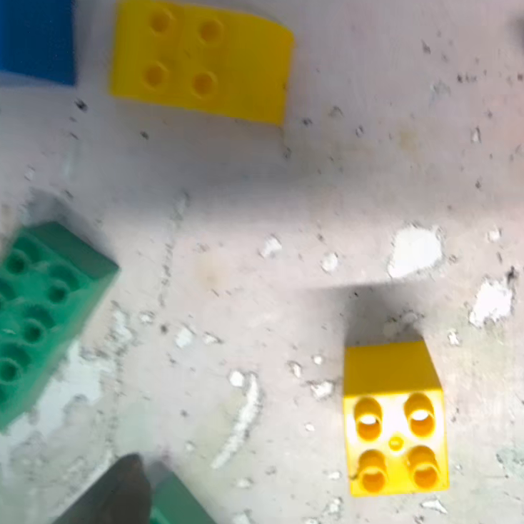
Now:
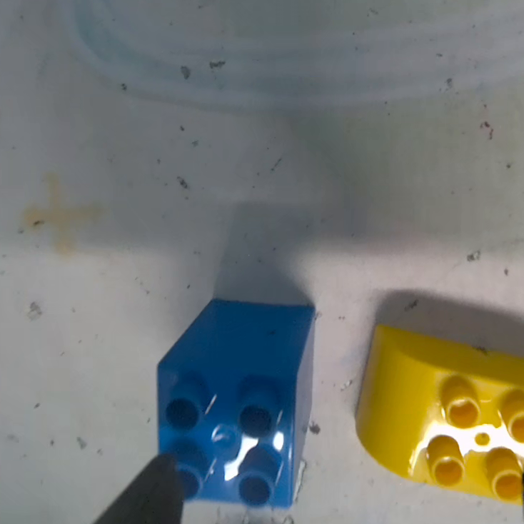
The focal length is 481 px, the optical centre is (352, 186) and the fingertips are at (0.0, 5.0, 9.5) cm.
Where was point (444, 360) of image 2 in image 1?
[157, 0]
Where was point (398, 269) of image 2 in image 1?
out of view
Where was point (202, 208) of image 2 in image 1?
out of view
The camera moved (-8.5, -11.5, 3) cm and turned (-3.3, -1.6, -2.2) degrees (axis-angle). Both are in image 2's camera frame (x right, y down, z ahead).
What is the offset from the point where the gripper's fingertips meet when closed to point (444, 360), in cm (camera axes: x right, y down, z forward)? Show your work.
In image 1: (157, 0)
Lens distortion: small
With the camera's turn undone = (157, 0) rotated by (3.3, 1.6, 2.2) degrees = (176, -38)
Shift in y = -38 - 360 = -398 px
Pixels from centre = -38 - 186 = -224 px
Depth = (focal length * move down - pixels from centre * move ahead) / shift = (481 * (-11.5) - (-224) * 3) / (-398) = (-5531.5 - (-672)) / (-398) = -4859.5 / (-398) = 12.2 cm
Right of the camera ≈ 2.3 cm
Down from the camera ≈ 4.1 cm
Offset = (right, down, depth) - fingertips = (2.3, 4.1, 12.2) - (0.0, 5.0, 9.5) = (2.3, -0.9, 2.7) cm
Between the fingers? no
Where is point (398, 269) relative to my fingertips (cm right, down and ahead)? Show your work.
In image 1: out of view, so can't triangulate
Estimated depth ≈ 14.4 cm
Right of the camera ≈ 1.4 cm
Down from the camera ≈ 2.3 cm
Offset = (right, down, depth) - fingertips = (1.4, 2.3, 14.4) - (0.0, 5.0, 9.5) = (1.4, -2.7, 4.9) cm
Between the fingers? no
